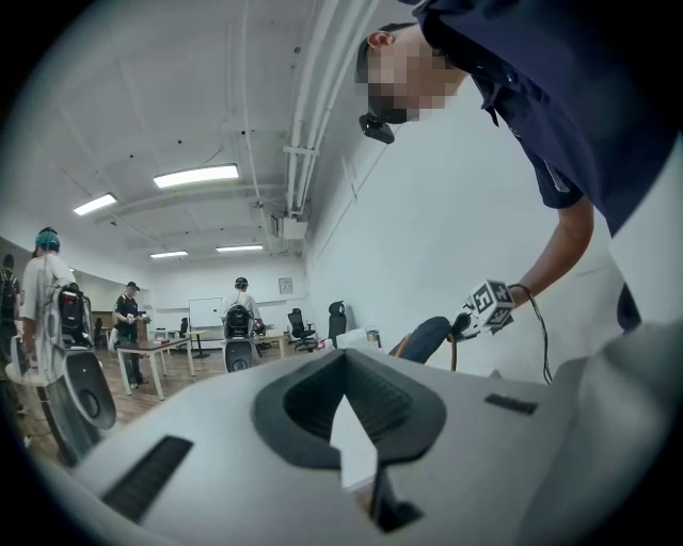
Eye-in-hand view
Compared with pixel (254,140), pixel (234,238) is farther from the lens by 2.16 metres.
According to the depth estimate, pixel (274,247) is 4.85 metres from the camera.
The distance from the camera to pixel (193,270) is 4.01 metres.
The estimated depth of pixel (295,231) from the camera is 3.49 metres.
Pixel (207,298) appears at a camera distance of 4.10 metres.
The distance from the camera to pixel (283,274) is 5.16 metres.
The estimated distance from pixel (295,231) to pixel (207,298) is 3.62 metres.
